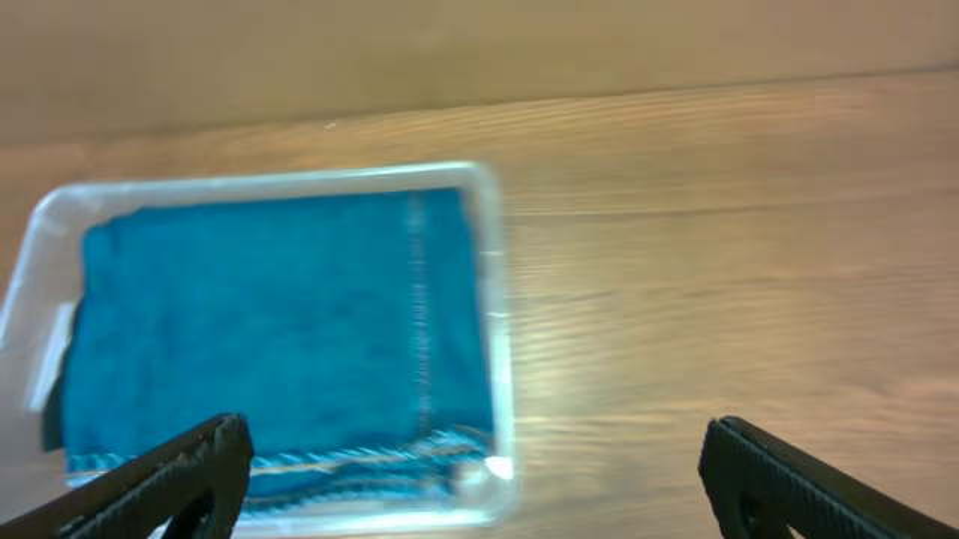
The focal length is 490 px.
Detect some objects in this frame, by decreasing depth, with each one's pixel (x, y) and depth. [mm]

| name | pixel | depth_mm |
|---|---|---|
| white plastic tray | [44, 291] | 391 |
| blue folded cloth | [345, 330] | 373 |

